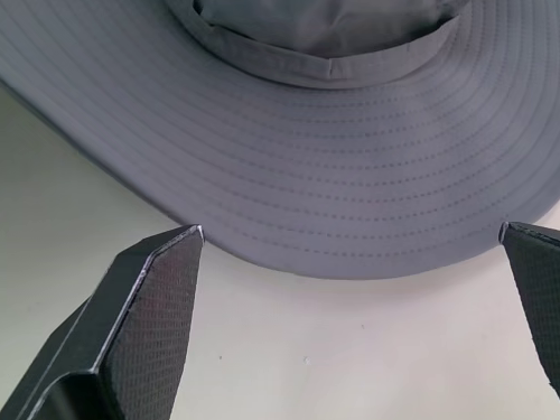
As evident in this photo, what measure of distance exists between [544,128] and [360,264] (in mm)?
121

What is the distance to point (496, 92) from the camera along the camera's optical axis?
20.9 centimetres

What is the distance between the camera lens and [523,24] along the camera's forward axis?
0.224 metres

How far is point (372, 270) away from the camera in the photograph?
0.167m

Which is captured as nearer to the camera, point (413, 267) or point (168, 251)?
point (168, 251)

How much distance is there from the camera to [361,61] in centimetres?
18.7

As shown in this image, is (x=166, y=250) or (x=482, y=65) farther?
(x=482, y=65)

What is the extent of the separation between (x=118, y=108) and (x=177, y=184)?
0.116 feet

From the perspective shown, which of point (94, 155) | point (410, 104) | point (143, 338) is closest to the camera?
point (143, 338)

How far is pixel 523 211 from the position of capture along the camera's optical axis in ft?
0.623

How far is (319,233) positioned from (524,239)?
85 mm

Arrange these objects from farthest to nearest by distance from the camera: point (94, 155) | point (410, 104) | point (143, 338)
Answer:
point (410, 104)
point (94, 155)
point (143, 338)

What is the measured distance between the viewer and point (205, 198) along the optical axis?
0.160 metres

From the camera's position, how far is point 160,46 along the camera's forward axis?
179mm

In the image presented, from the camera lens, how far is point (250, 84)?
0.187 m

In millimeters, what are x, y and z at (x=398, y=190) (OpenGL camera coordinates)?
(49, 8, -182)

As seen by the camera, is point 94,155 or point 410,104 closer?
point 94,155

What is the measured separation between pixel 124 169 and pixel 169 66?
55mm

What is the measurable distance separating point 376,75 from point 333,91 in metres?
0.021

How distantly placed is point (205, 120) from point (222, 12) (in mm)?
43

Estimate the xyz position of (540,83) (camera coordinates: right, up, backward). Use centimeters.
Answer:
(12.9, 6.3, -21.5)

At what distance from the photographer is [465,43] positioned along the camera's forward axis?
21.6 centimetres

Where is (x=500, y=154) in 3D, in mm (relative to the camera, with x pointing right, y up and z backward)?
(100, 25, -198)
